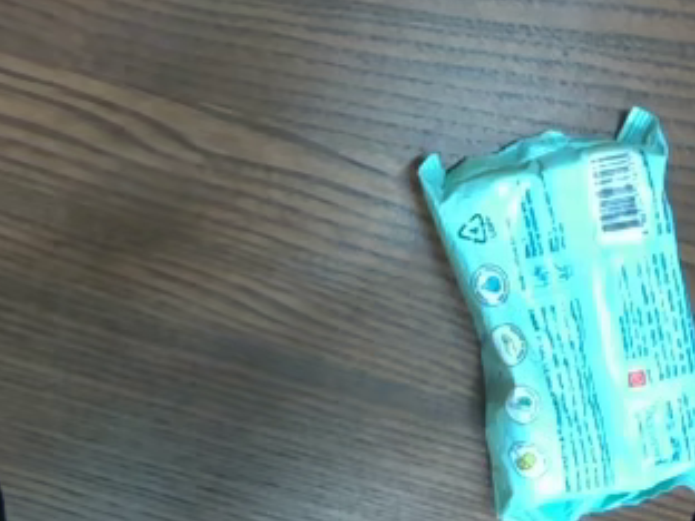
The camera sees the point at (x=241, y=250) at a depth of 9.6 inches.
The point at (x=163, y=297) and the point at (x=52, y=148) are 2.4 inches apart.
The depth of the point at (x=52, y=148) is 9.3 inches.
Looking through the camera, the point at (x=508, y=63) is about 9.5 inches away.
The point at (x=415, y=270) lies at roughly 9.7 inches from the camera.
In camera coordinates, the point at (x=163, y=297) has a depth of 9.6 inches.
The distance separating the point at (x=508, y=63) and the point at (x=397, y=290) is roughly 3.3 inches.
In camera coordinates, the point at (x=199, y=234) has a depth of 9.5 inches.
